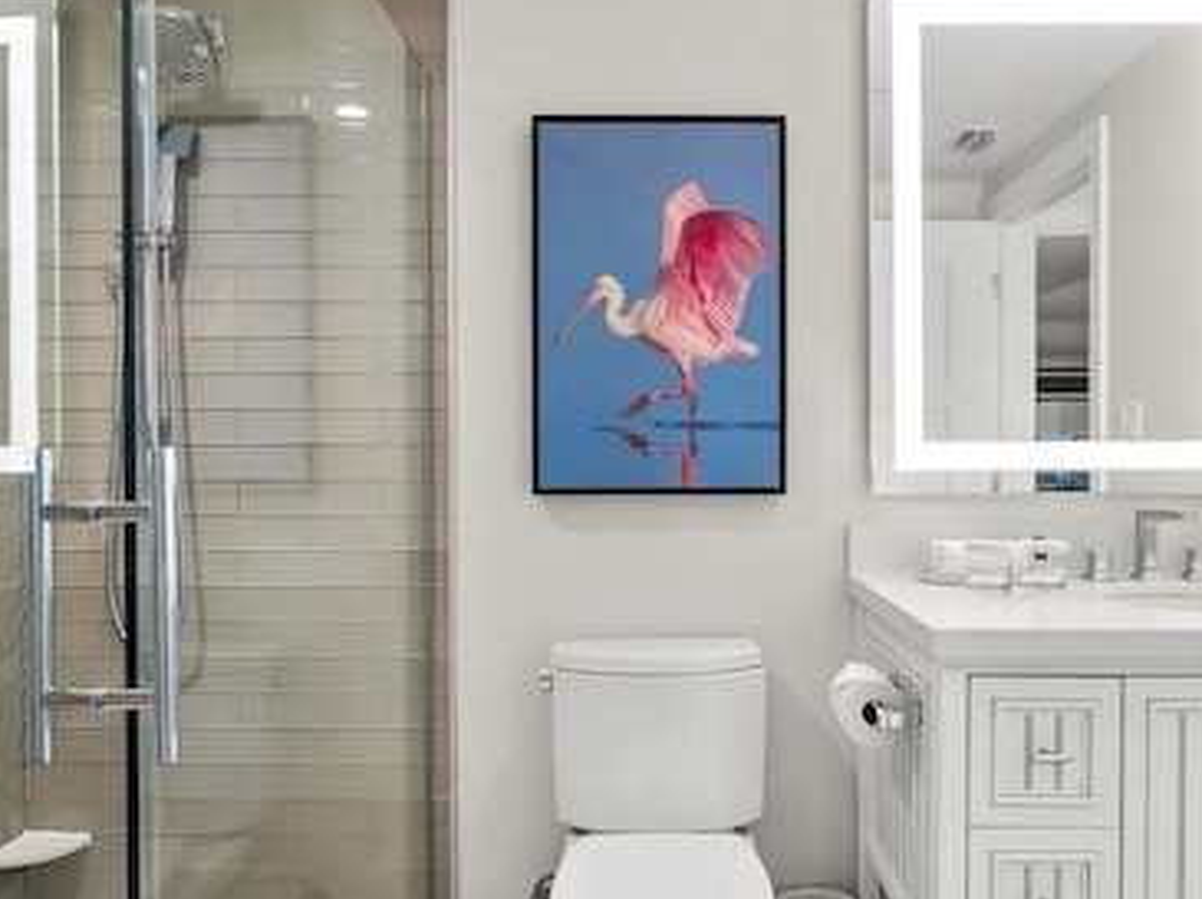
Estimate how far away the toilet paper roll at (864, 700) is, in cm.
184.3
